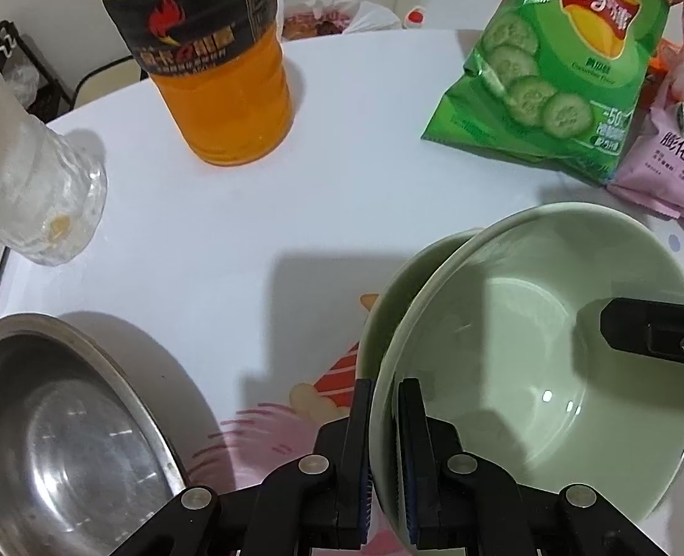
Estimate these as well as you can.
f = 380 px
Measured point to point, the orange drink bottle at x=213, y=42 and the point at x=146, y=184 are 12.3 centimetres apart.
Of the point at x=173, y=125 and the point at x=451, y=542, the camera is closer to the point at x=451, y=542.
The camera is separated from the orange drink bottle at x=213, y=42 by 11.4 centimetres.
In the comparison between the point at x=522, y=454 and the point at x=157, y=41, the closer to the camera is the point at x=157, y=41.
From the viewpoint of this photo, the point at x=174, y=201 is 20.8 centimetres away.
